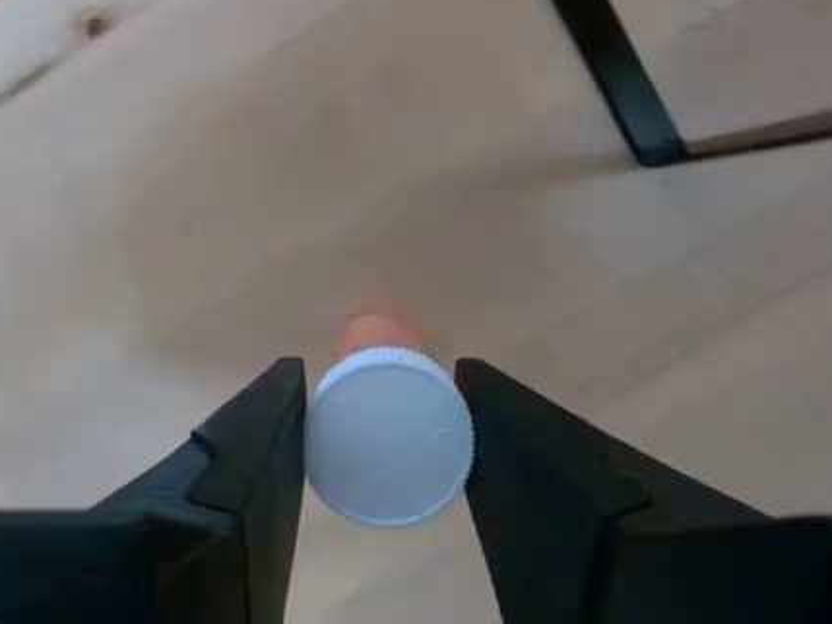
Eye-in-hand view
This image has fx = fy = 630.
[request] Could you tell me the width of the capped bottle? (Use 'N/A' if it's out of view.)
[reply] 25 mm.
